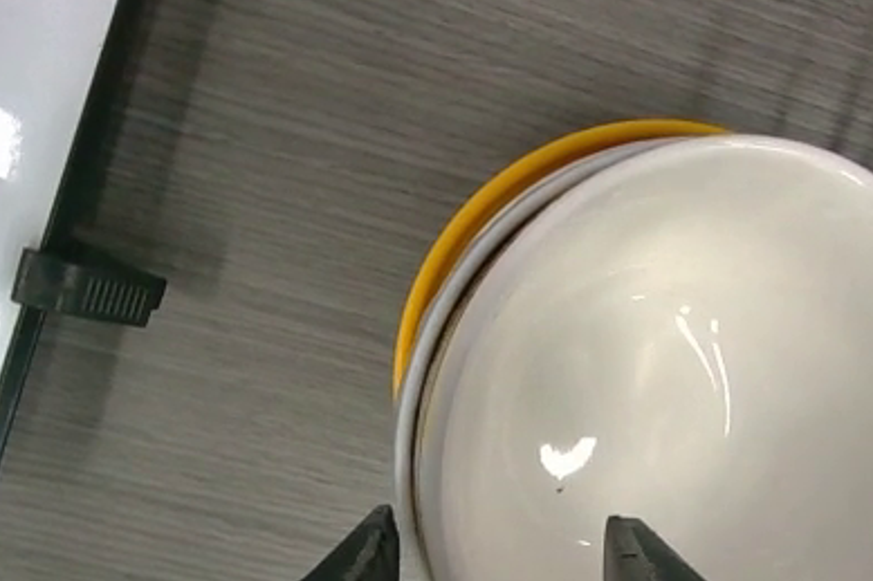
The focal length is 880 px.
[INFO] the white bowl at (723, 346) distance from fingertips (cm): 6.2
